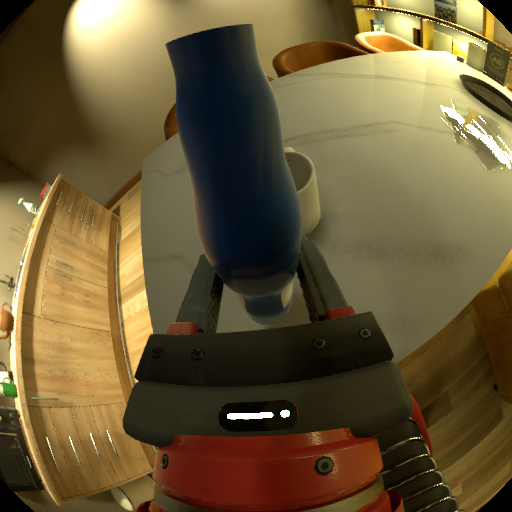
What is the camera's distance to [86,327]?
1.002m

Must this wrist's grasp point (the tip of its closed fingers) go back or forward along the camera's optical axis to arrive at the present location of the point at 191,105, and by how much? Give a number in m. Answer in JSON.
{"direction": "back", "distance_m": 0.125}

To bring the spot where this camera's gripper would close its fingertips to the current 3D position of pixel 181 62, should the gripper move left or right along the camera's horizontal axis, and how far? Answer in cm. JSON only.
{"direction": "left", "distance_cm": 2.0}

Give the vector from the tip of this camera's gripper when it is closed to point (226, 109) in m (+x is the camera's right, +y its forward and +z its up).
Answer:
(-0.008, -0.125, 0.020)

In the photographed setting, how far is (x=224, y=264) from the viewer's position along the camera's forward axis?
7.7 centimetres

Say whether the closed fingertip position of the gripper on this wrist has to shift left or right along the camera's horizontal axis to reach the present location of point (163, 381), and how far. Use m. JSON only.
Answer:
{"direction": "left", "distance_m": 0.028}

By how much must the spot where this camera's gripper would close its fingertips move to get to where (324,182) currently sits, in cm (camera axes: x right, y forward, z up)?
(11.1, 13.8, 10.2)

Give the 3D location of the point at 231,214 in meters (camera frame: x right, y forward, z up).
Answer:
(-0.008, 0.062, 0.013)

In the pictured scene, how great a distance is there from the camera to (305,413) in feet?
0.121

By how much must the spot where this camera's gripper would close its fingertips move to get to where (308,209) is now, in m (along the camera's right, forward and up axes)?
(0.061, 0.064, 0.037)

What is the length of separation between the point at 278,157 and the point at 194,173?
2.6cm

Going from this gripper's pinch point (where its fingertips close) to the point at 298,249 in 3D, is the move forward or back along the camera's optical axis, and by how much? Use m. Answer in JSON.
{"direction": "back", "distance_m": 0.081}

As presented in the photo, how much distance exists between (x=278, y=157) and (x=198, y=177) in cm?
2.5

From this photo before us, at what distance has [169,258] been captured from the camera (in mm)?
364

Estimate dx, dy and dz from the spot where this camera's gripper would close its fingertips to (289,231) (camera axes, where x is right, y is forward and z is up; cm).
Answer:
(1.1, -9.5, -0.9)

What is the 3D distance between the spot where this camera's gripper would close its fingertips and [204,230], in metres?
0.098

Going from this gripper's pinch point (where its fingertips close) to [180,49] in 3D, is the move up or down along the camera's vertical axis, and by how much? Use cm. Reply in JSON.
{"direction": "up", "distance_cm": 3.3}

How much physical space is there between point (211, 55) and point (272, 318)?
0.565ft

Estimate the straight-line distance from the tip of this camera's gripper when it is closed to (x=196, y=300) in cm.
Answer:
8.9

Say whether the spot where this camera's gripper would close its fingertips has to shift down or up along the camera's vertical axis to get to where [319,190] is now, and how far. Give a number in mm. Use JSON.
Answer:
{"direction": "up", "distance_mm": 86}
